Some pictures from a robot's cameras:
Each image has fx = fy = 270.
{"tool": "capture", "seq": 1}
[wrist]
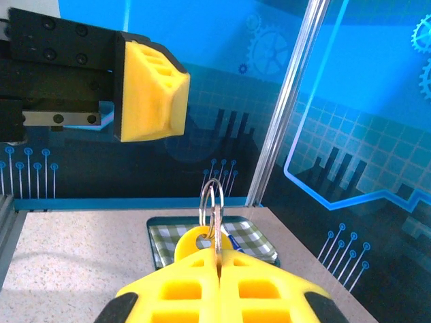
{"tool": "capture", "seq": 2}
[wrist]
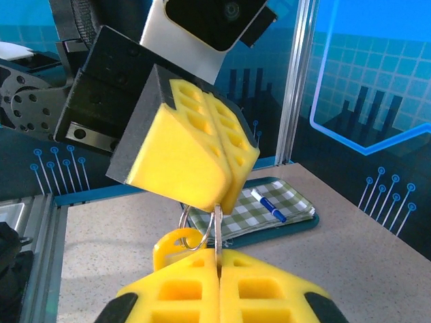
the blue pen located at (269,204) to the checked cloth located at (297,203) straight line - 8.3 cm
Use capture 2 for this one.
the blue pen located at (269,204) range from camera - 65.9 cm
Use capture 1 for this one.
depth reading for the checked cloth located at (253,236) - 73.4 cm
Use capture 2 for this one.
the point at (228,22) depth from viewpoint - 14.0 cm
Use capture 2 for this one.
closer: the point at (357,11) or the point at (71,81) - the point at (71,81)
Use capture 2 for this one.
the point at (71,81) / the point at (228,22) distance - 13.5 cm
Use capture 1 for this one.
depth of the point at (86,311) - 44.1 cm
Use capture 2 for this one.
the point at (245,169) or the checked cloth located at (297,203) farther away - the checked cloth located at (297,203)
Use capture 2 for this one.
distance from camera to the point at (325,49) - 73.2 cm
